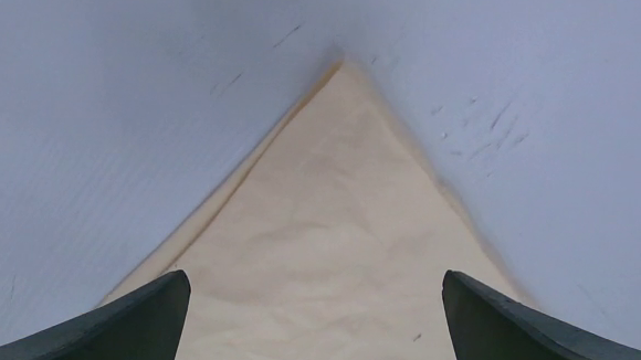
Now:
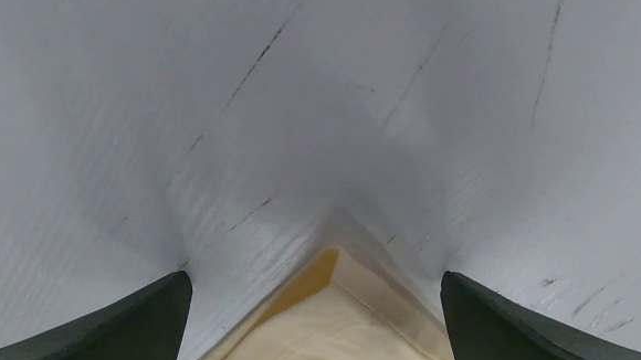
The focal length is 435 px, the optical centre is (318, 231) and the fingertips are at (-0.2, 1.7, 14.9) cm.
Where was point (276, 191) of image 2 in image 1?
[303, 21]
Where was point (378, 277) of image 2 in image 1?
[371, 69]
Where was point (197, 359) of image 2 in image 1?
[238, 162]
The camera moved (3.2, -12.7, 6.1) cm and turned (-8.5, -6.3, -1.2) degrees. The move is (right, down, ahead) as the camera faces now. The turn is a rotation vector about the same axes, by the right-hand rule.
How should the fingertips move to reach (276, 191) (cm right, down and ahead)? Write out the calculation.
In image 1: (303, 21)
Lens distortion: small
Without the rotation = (303, 21) rotated by (8.5, 6.3, 1.2) degrees = (357, -66)
Disparity in y = -66 - 191 = -257 px
Pixels from centre = -66 - 231 = -297 px
Depth = (focal length * move down - pixels from centre * move ahead) / disparity = (435 * (-12.7) - (-297) * 6.1) / (-257) = (-5524.5 - (-1811.7)) / (-257) = -3712.8 / (-257) = 14.4 cm
Right of the camera = (x - centre x) * depth / focal length = (276 - 318) * 14.4 / 435 = -1.4 cm
Down from the camera = (y - centre y) * depth / focal length = (191 - 231) * 14.4 / 435 = -1.3 cm
From the fingertips = (right, down, depth) - fingertips = (-1.4, -1.3, 14.4) - (-0.2, 1.7, 14.9) = (-1.2, -3.0, -0.5) cm
Is that point where the fingertips would close? no
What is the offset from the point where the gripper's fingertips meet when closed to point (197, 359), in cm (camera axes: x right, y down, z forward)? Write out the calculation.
In image 1: (238, 162)
Lens distortion: small
Without the rotation = (238, 162) rotated by (8.5, 6.3, 1.2) degrees = (287, 94)
Disparity in y = 94 - 359 = -265 px
Pixels from centre = 94 - 231 = -137 px
Depth = (focal length * move down - pixels from centre * move ahead) / disparity = (435 * (-12.7) - (-137) * 6.1) / (-265) = (-5524.5 - (-835.7)) / (-265) = -4688.8 / (-265) = 17.7 cm
Right of the camera = (x - centre x) * depth / focal length = (197 - 318) * 17.7 / 435 = -4.9 cm
Down from the camera = (y - centre y) * depth / focal length = (359 - 231) * 17.7 / 435 = 5.2 cm
From the fingertips = (right, down, depth) - fingertips = (-4.9, 5.2, 17.7) - (-0.2, 1.7, 14.9) = (-4.7, 3.5, 2.8) cm
Is that point where the fingertips would close? no
